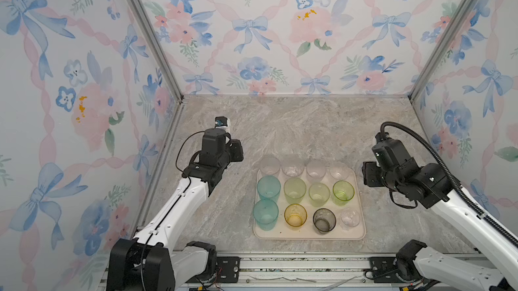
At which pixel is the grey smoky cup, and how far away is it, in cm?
(324, 221), 84.8 cm
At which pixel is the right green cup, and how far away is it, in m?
(343, 190), 0.903 m
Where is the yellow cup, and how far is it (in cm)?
(295, 216), 85.4 cm
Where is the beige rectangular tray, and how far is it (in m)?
(301, 208), 0.810 m
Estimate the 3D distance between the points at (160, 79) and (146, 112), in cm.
19.7
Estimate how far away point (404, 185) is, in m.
0.525
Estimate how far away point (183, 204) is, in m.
0.507
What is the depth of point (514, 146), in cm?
72.1
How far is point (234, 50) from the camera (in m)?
1.095
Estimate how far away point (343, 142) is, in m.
1.075
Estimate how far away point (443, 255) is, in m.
0.600
